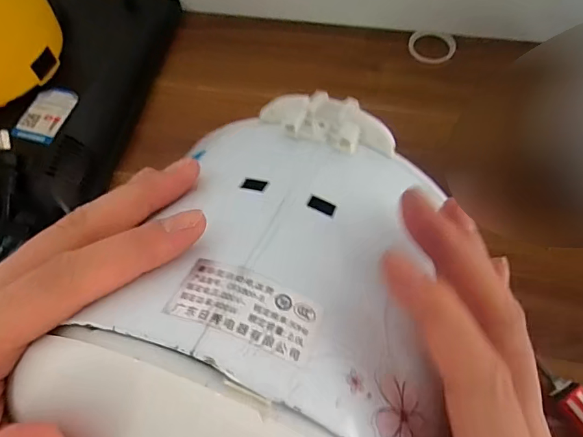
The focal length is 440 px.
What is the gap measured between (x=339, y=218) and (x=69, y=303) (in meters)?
0.103

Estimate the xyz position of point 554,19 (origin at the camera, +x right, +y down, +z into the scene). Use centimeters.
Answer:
(33.6, -25.5, 56.1)

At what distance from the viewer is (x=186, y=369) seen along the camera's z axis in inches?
5.05

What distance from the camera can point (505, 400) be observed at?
0.128m

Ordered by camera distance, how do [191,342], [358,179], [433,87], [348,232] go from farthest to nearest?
[433,87] > [358,179] > [348,232] > [191,342]

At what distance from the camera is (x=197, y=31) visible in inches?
21.66

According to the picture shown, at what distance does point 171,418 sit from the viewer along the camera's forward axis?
0.124 meters

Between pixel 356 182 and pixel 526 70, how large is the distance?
1.302ft

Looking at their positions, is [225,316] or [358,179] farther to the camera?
[358,179]

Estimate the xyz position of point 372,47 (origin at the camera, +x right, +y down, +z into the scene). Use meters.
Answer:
(0.098, -0.208, 0.533)

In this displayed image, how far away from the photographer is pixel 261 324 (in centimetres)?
13.9

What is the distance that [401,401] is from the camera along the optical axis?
150 millimetres

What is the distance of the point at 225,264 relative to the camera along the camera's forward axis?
0.507 ft

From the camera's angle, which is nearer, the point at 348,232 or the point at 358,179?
the point at 348,232

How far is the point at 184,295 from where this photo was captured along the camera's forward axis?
14.5cm

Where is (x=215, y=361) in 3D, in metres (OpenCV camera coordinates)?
(-0.022, 0.042, 0.128)

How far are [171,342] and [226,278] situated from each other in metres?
0.028

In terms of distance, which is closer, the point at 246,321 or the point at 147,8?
the point at 246,321

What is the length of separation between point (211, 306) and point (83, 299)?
4.4 centimetres

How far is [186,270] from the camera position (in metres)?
0.153

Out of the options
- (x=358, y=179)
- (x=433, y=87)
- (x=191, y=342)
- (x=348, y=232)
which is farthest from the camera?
(x=433, y=87)

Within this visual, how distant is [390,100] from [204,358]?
0.444 metres
